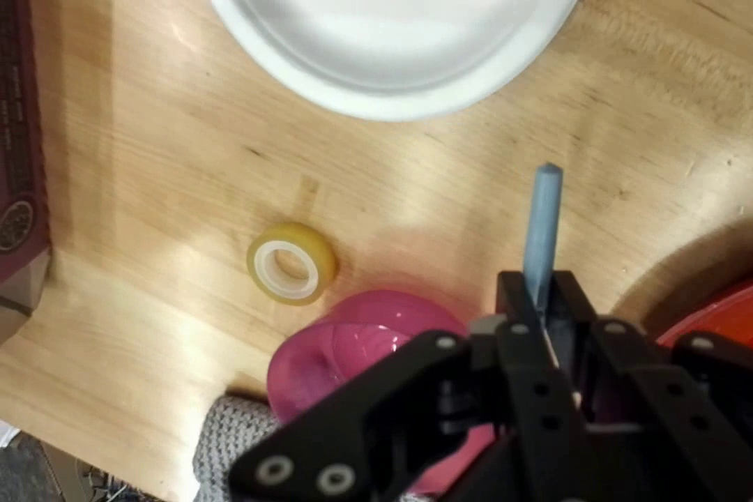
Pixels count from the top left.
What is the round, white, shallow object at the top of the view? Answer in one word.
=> Plate
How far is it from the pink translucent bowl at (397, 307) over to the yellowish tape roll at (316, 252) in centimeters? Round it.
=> It's about 5 centimeters.
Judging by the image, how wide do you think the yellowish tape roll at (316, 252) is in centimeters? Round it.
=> About 4 centimeters across.
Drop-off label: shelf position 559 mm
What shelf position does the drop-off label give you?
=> The label gives a shelf position of 559 mm.
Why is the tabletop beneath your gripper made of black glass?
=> The tabletop isn't black glass; it is light-coloured wood.
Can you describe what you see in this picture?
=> A black gripper holds a slim blue-grey object over a light wooden table with a white plate, a roll of tape, a shiny pink container, a grey knitted cloth and part of a red-orange object.
